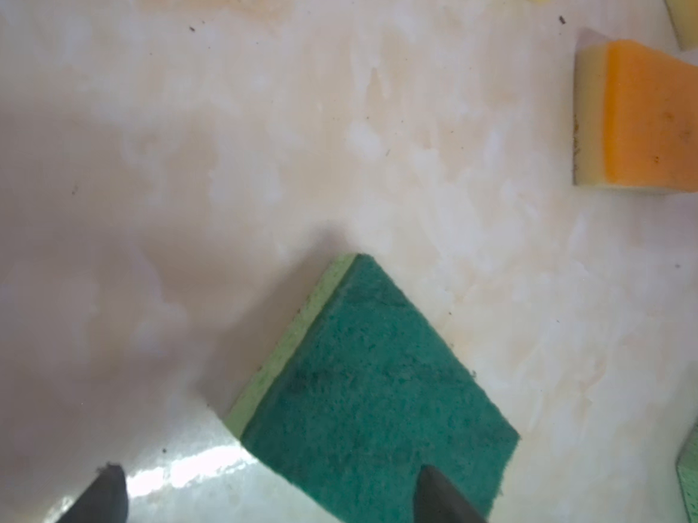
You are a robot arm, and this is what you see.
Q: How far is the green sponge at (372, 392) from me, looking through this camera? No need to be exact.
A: Depth: 14 centimetres.
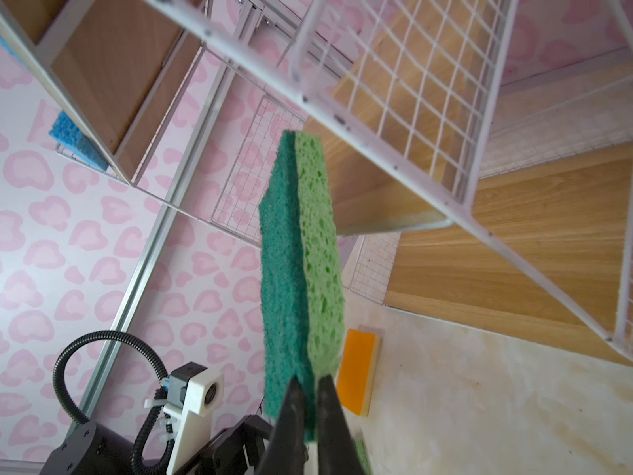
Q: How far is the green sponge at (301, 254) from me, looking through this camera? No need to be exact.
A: Depth: 10 centimetres.
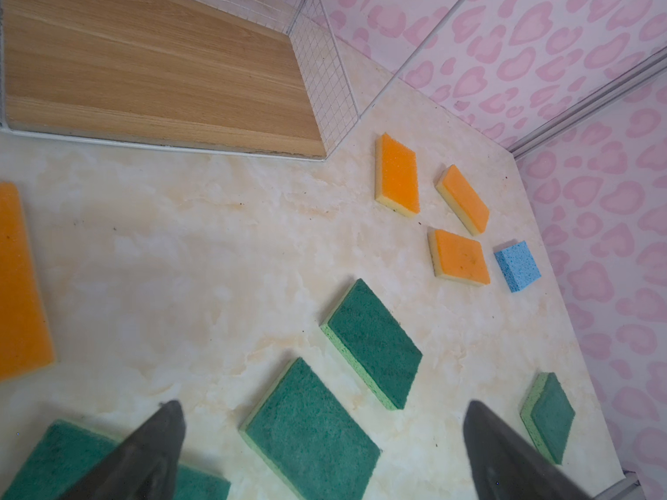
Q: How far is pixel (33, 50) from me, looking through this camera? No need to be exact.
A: Depth: 22 centimetres.
